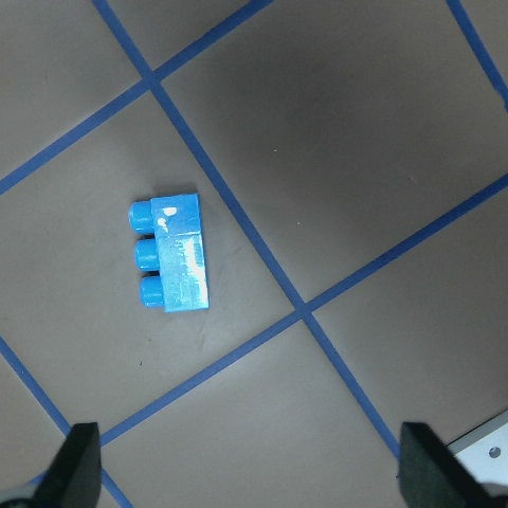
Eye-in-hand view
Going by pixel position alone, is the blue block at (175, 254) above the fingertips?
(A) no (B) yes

B

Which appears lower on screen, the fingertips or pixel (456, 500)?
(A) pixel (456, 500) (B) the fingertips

A

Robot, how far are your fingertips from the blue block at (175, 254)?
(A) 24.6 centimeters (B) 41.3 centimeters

A

